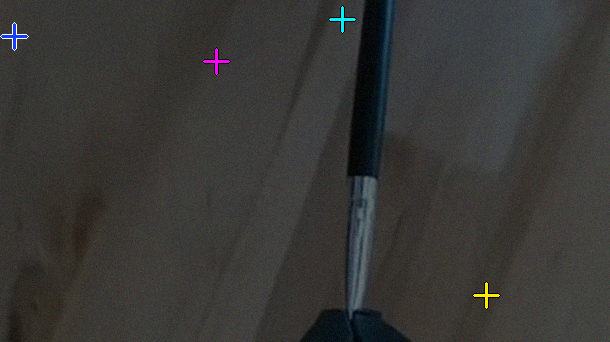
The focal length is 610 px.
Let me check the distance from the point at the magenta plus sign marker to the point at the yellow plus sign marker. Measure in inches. Approximately 3.4 inches
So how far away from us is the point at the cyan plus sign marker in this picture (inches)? Approximately 6.1 inches
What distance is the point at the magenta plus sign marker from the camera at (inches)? Approximately 5.9 inches
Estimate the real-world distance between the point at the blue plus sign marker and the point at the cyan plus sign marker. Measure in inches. Approximately 3.1 inches
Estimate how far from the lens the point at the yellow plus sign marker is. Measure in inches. Approximately 5.9 inches
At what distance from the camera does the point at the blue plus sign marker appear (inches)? Approximately 5.7 inches
